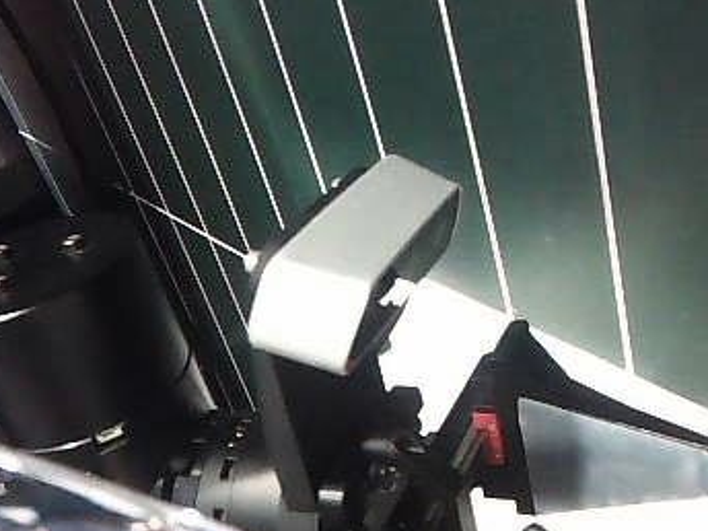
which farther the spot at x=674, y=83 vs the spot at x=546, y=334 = The spot at x=546, y=334.
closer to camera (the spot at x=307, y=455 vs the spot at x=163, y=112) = The spot at x=307, y=455.
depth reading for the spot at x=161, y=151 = 30.9 inches.
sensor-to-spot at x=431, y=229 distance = 9.3 inches.
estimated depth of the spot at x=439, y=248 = 9.9 inches.
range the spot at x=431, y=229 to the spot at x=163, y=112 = 21.0 inches.
